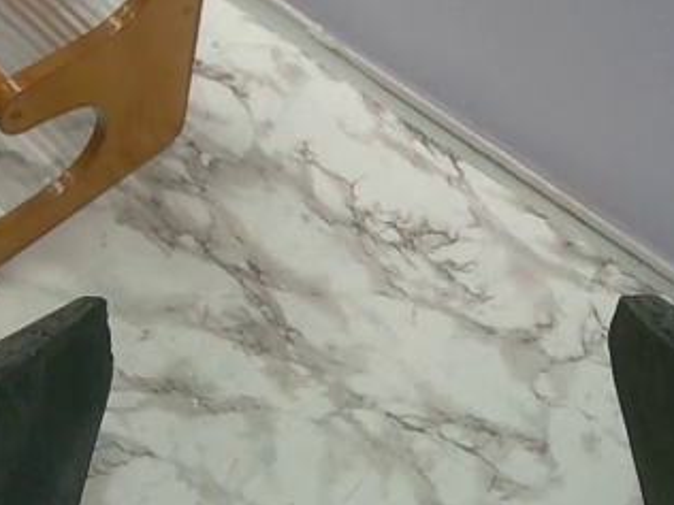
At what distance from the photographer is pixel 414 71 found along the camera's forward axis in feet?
2.423

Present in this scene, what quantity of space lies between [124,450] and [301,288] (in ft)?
0.549

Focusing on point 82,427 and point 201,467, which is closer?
point 82,427

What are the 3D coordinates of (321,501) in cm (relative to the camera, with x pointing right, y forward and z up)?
(-1.0, 56.8, -16.5)

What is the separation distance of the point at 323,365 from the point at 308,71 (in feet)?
0.869

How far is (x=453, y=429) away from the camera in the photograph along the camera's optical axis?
0.612m

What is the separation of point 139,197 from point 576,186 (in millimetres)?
372

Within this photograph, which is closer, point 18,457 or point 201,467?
point 18,457

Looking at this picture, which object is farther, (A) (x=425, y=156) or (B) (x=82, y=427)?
(A) (x=425, y=156)

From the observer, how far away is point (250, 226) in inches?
25.43

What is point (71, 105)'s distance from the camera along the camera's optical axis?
1.662 feet

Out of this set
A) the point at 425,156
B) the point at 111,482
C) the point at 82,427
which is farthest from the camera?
the point at 425,156

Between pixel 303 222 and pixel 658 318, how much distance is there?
0.540 metres

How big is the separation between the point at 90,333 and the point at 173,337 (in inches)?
18.13

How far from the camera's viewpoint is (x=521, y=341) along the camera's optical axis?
0.656 meters

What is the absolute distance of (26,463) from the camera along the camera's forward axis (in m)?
0.118

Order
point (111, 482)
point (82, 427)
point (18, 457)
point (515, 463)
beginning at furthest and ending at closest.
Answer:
point (515, 463) → point (111, 482) → point (82, 427) → point (18, 457)

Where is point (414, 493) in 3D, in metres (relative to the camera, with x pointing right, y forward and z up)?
(0.054, 0.585, -0.165)

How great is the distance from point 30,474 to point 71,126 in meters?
0.565

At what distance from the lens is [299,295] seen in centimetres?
63.1

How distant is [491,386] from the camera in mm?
633

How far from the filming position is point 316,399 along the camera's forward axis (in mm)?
599

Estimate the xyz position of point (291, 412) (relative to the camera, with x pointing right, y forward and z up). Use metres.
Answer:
(-0.031, 0.590, -0.110)
